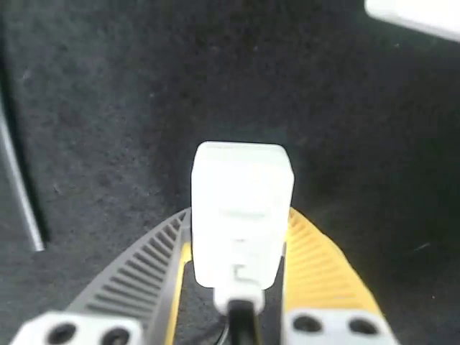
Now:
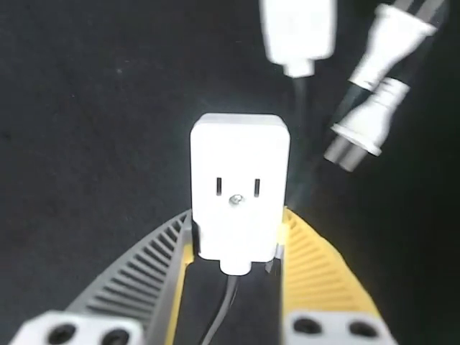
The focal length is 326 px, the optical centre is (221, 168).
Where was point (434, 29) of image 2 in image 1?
out of view
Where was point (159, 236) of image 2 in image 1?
on the gripper
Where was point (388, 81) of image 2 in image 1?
out of view
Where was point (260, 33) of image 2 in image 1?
out of view
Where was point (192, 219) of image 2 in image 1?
moved
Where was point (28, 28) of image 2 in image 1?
out of view
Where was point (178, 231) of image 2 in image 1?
on the gripper
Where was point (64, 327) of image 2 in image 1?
on the gripper
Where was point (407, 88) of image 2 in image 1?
out of view
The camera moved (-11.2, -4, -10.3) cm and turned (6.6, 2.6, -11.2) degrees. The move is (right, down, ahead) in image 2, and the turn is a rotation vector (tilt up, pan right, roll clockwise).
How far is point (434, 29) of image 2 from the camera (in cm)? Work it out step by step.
Same point in image 1: out of view, so can't triangulate
Depth by eye ≈ 16.2 cm
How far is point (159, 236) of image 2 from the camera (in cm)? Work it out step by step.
Same point in image 1: it moves with the camera, so can't triangulate
Depth by eye ≈ 11.0 cm
